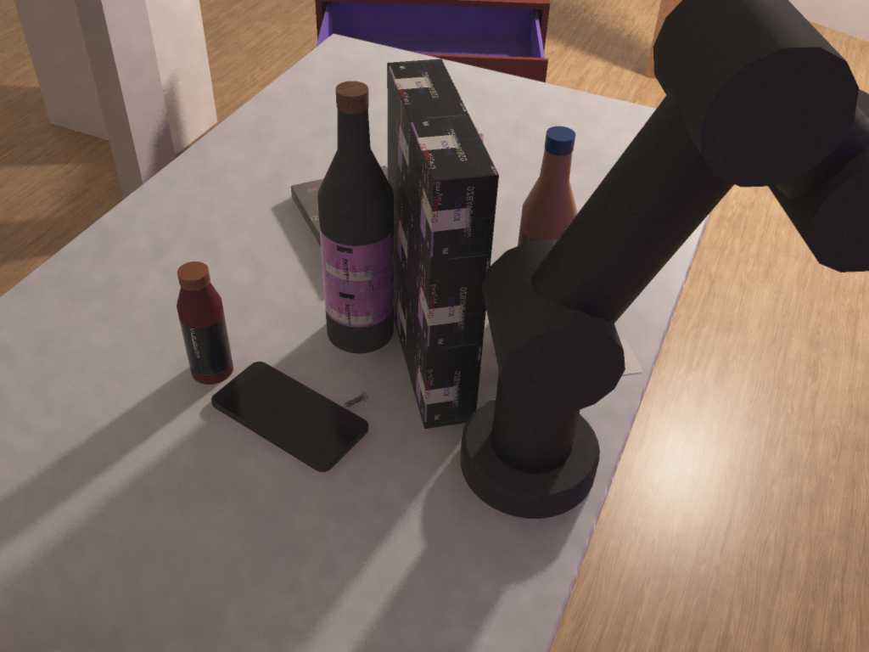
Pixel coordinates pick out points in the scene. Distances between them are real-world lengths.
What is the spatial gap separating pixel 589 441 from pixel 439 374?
0.159 m

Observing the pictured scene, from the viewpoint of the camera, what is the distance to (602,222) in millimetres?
651

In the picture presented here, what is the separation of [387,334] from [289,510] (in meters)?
0.243

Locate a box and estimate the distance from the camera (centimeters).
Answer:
[439, 237], 73.5 centimeters

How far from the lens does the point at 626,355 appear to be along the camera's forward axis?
3.240ft

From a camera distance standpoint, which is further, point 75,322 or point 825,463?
point 825,463

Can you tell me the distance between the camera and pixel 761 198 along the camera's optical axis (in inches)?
103.76

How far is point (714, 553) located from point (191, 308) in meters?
1.246

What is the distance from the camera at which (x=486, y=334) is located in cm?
100.6

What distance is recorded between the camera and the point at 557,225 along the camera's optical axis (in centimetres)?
93.3

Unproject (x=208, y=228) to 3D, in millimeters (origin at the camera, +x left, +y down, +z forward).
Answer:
(293, -126, 1137)

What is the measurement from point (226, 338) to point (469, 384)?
10.23 inches

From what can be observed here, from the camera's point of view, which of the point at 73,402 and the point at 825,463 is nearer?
the point at 73,402

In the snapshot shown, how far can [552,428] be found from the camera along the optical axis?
2.545 ft

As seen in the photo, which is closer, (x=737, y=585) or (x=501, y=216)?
(x=501, y=216)

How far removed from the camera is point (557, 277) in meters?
0.686

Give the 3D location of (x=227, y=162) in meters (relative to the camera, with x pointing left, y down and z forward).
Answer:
(0.295, -0.233, 1.253)

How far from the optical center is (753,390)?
2.045 meters
